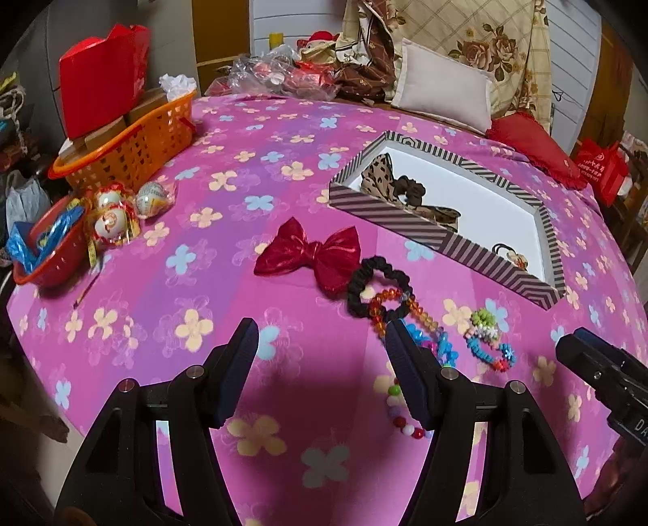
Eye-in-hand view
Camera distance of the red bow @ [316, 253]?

about 9.2 inches

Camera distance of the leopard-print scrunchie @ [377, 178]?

about 11.1 inches

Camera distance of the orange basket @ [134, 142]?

about 11.1 inches

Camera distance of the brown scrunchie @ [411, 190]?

about 11.8 inches

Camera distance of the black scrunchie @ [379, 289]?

about 9.2 inches

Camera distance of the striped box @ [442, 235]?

about 9.6 inches

